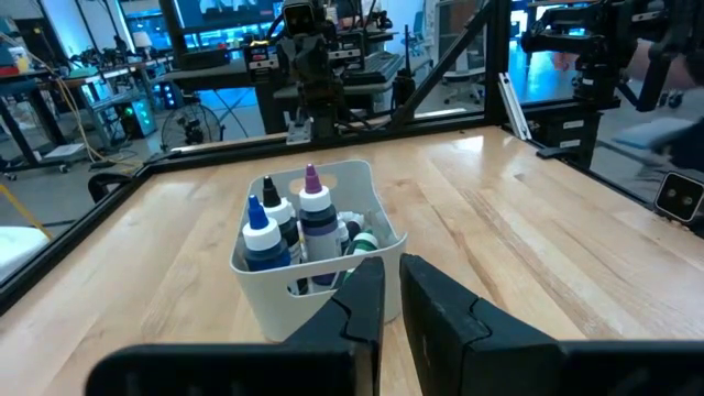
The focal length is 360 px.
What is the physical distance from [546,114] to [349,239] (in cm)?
60.3

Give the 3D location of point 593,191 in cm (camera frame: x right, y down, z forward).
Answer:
(30.9, -1.3, 45.8)

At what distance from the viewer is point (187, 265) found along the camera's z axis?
0.417 metres

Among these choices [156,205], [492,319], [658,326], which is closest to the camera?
[492,319]

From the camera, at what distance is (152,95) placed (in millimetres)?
4273

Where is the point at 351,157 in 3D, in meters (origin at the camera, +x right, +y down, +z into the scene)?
(-0.006, -0.084, 0.675)

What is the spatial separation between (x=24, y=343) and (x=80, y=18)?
16.501 ft

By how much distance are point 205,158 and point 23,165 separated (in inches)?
169.53

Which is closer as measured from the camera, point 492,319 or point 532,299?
point 492,319

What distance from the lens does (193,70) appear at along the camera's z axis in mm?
1152

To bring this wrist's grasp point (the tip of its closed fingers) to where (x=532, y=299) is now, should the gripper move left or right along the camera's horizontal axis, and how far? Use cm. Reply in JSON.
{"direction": "right", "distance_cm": 14.5}

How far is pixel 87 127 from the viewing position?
3.878m

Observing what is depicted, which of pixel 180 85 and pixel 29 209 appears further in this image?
pixel 29 209

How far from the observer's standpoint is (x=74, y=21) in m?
3.892

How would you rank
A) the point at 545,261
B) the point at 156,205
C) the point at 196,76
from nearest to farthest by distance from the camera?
1. the point at 545,261
2. the point at 156,205
3. the point at 196,76

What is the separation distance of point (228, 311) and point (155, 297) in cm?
9.3

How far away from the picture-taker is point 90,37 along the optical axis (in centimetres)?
396.8

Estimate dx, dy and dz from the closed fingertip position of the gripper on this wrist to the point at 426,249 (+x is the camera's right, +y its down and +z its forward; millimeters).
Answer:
(68, 32, 282)

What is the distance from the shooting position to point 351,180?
42.9 cm

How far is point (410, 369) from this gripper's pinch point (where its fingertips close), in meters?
0.188

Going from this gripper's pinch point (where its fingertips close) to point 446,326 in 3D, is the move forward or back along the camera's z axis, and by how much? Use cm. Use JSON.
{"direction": "back", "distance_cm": 4.2}

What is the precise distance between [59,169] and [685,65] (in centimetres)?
469.6

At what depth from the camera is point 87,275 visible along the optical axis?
42.3 cm

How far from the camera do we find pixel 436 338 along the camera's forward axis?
73 millimetres

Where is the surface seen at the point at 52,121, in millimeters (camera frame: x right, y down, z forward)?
(-3171, -846, 3697)

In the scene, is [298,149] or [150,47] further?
[150,47]

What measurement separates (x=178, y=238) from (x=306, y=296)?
0.953ft
